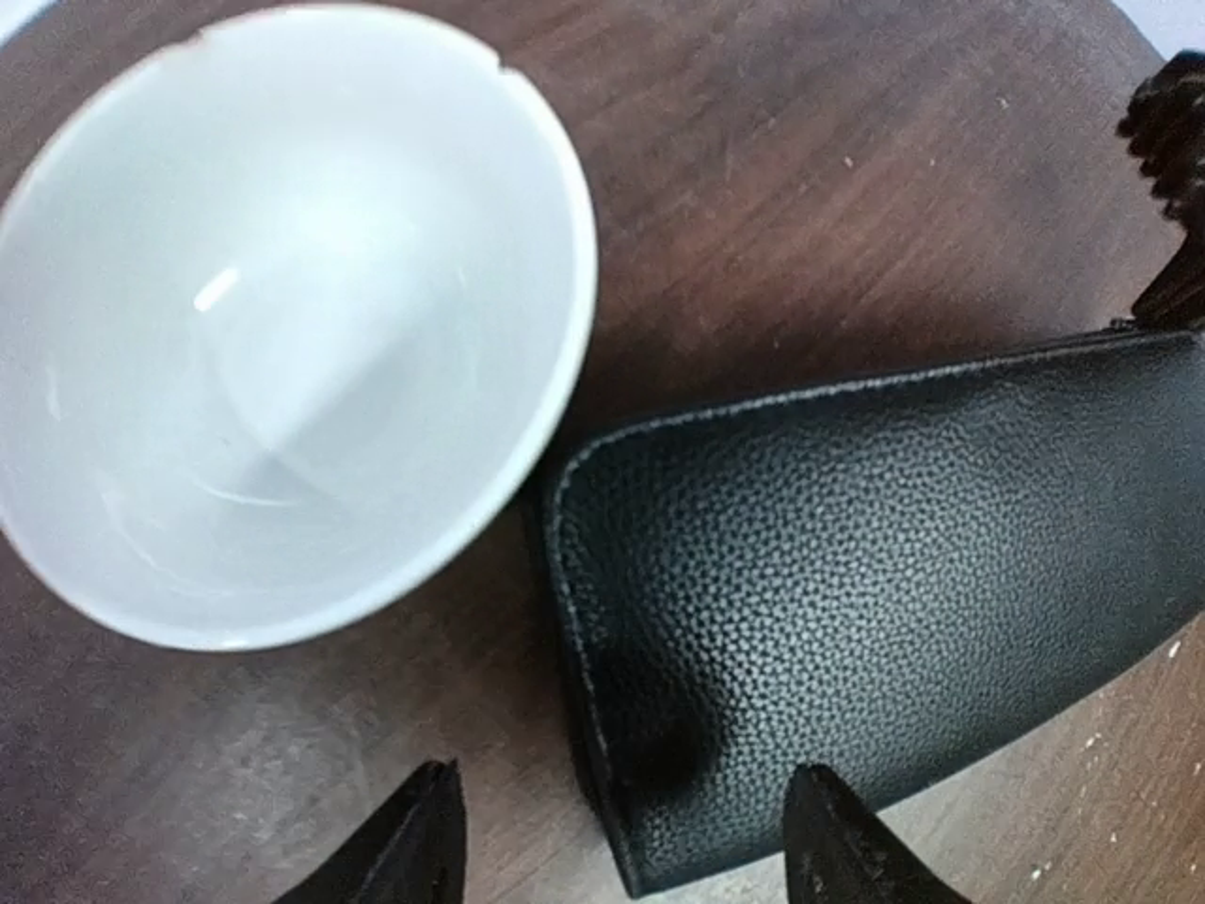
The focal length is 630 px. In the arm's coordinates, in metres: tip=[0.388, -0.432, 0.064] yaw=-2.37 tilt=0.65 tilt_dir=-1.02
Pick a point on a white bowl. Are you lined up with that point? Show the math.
White bowl: at (298, 258)
Where the gripper would land if it went straight down: (610, 774)
Gap right in the picture ≈ -0.076 m
Gap up in the picture ≈ 0.110 m
Picture right, in the arm's axes = (cos(yaw), sin(yaw)) = (cos(-2.37), sin(-2.37)) = (-0.717, -0.697)
Picture up, in the arm's axes = (-sin(yaw), cos(yaw)) = (0.697, -0.717)
Move = gap right * picture right + gap up * picture up = -0.076 * (-0.717, -0.697) + 0.110 * (0.697, -0.717) = (0.131, -0.026) m
Target = tip + move = (0.388, -0.432) + (0.131, -0.026) = (0.519, -0.458) m
Length of the move = sqrt(0.131^2 + (-0.026)^2) = 0.134 m
Lined up (within 0.02 m)? 0.134 >= 0.02, so no
